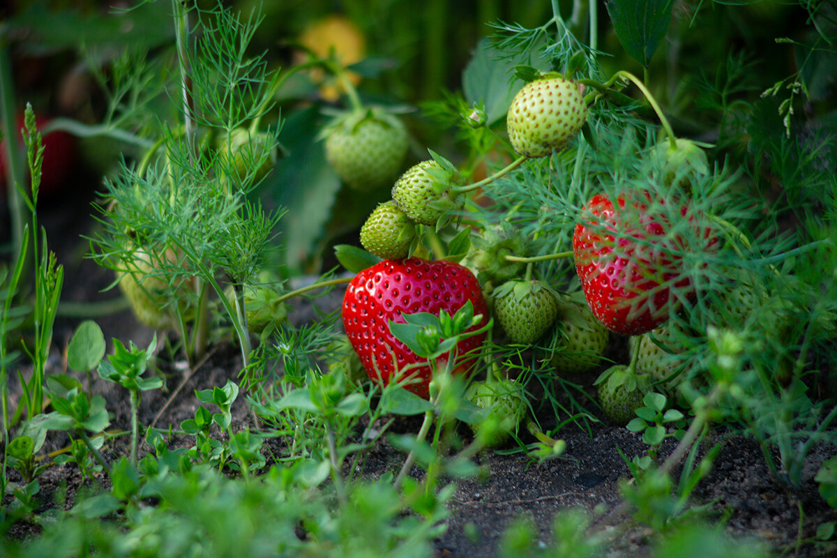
End to end, the rounded green leaflet @ 86,347 spans about 0.014m.
A grasp on the rounded green leaflet @ 86,347 requires a jaw opening of about 0.009m.
The whitish green strawberry @ 545,116 has a width of 0.022m.
Edge to edge, the strawberry plant leaf @ 489,81 spans 0.029m.
A gripper closing on the strawberry stem @ 313,288 needs an opening of about 0.002m.
